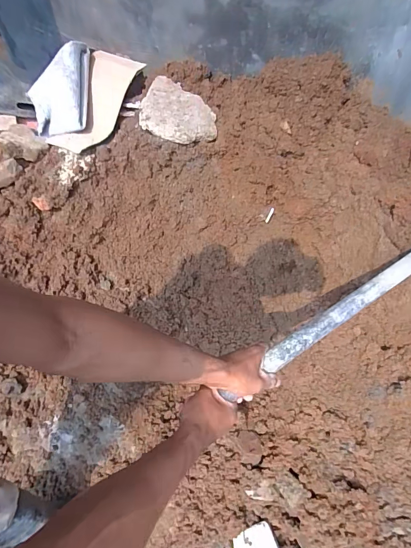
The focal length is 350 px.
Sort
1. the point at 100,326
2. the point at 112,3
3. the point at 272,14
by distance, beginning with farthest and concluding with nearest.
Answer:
the point at 112,3 → the point at 272,14 → the point at 100,326

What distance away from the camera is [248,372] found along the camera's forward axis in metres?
0.57

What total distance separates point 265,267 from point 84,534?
3.069 ft

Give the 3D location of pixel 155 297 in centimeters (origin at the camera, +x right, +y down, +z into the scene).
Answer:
(-18.0, 8.3, 127.4)

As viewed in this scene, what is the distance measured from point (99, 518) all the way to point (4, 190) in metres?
1.15

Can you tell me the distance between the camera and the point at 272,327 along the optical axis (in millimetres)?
1085

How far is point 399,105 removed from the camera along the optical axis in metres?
0.98

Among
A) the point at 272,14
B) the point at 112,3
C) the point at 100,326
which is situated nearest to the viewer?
the point at 100,326

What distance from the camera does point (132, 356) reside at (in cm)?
43.5

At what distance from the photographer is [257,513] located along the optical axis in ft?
3.00

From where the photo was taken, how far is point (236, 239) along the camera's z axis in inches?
46.65

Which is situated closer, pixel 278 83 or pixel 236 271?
pixel 278 83

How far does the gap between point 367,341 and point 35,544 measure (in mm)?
830

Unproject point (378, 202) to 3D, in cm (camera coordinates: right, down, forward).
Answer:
(44.7, -18.4, 91.1)

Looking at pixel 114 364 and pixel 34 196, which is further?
pixel 34 196

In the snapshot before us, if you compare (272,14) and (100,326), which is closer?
(100,326)

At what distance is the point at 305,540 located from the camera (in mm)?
858

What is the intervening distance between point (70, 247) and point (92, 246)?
0.07m

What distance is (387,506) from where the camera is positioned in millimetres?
839

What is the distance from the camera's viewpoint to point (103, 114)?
1.23 m

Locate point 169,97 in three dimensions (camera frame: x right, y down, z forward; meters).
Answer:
(-0.115, -0.560, 1.119)

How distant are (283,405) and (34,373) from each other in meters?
0.83

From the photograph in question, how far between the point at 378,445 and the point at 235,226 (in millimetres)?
730
